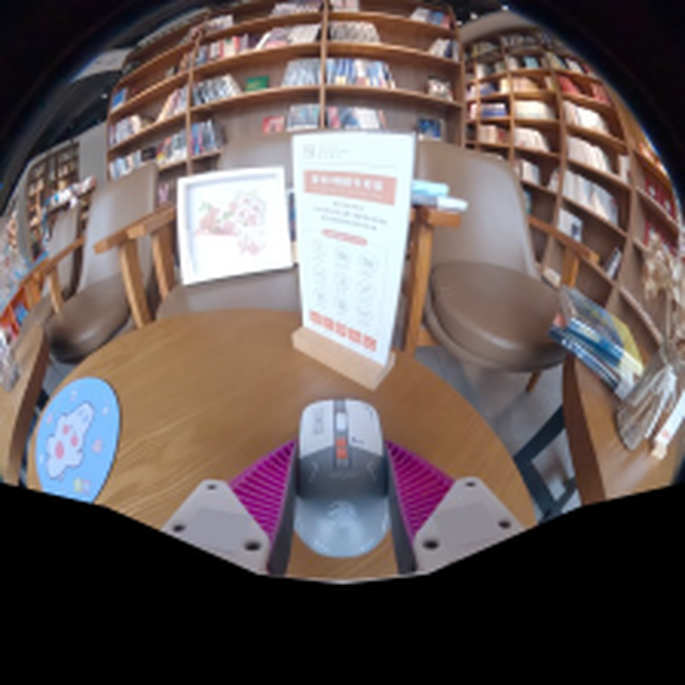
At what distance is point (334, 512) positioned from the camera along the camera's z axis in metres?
0.116

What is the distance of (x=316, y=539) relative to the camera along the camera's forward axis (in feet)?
0.389

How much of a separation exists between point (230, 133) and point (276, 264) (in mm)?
1570

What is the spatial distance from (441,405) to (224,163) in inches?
34.92

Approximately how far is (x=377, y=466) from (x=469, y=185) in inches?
35.50

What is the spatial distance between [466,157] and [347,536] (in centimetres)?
99.6

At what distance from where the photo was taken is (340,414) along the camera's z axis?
147 millimetres

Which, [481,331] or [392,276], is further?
[481,331]

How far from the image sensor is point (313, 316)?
0.890 feet

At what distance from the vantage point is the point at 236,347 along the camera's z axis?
28.9 cm

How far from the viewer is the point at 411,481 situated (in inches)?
4.15

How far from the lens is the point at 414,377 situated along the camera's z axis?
0.862 ft

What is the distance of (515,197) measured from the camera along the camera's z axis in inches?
27.55

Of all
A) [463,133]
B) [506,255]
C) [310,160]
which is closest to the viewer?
[310,160]

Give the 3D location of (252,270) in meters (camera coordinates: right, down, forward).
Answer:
(-0.222, -0.174, 0.619)

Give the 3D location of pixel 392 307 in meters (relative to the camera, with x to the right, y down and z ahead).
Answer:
(0.039, -0.026, 0.205)

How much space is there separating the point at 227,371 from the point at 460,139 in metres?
1.820

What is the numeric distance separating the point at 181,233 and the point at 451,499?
710 mm

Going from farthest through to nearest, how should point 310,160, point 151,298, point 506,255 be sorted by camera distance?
point 506,255, point 151,298, point 310,160

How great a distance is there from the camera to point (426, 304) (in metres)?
0.635

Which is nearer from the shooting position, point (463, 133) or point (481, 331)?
point (481, 331)

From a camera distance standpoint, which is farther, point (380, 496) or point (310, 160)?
point (310, 160)

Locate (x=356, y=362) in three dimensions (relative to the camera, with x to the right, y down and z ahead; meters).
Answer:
(0.013, 0.020, 0.255)
